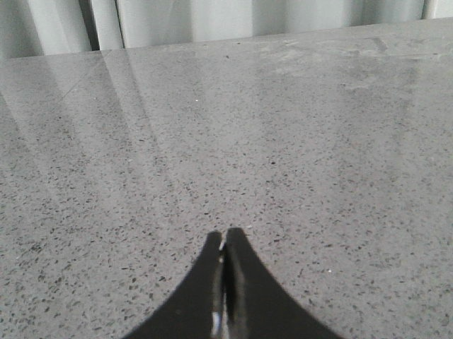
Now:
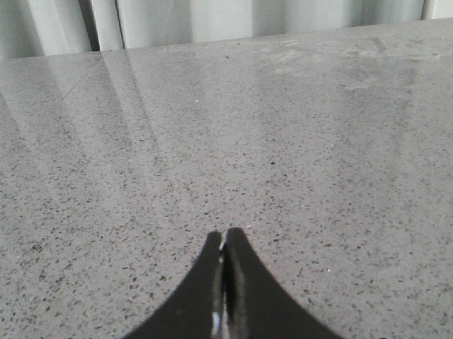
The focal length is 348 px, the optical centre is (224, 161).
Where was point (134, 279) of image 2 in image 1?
[134, 279]
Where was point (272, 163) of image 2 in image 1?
[273, 163]
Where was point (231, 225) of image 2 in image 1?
[231, 225]
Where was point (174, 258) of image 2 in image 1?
[174, 258]
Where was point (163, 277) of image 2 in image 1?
[162, 277]
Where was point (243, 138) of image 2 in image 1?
[243, 138]
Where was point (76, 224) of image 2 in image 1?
[76, 224]
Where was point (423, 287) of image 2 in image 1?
[425, 287]
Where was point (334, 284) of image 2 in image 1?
[335, 285]
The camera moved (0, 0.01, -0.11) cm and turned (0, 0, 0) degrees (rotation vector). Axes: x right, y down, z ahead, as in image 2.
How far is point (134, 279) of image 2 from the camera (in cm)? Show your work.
Match in image 1: (134, 279)
Lens distortion: small
Corrected for the turn = (134, 279) rotated by (0, 0, 0) degrees = (134, 279)
Parallax in x = 134 − 134 = 0 px, too small to triangulate
Estimated depth ≈ 18.8 cm
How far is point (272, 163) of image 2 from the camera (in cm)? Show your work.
Match in image 1: (273, 163)
Lens distortion: small
Corrected for the turn = (273, 163) rotated by (0, 0, 0) degrees = (273, 163)
Parallax in x = 273 − 272 = 1 px, too small to triangulate
Estimated depth ≈ 27.1 cm
